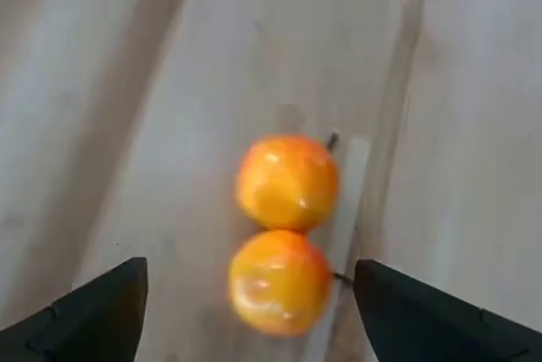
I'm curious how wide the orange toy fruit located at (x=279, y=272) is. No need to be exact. 29 mm.
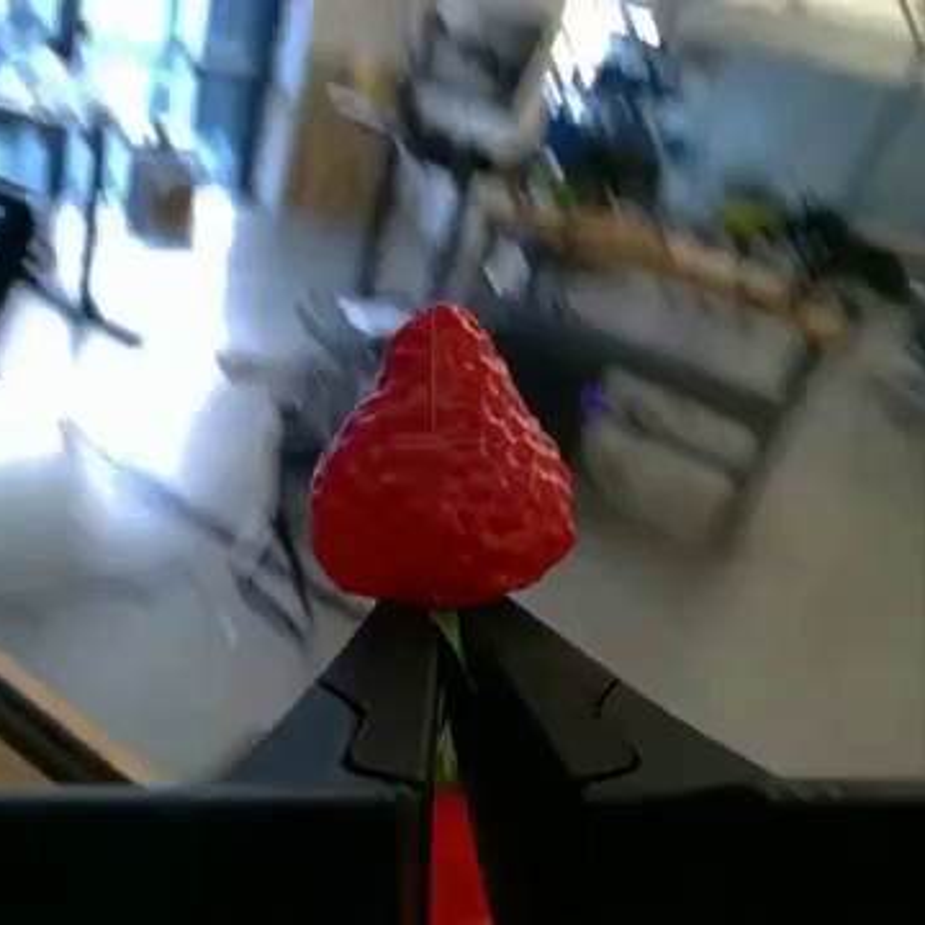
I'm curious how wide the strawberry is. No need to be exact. 32 mm.
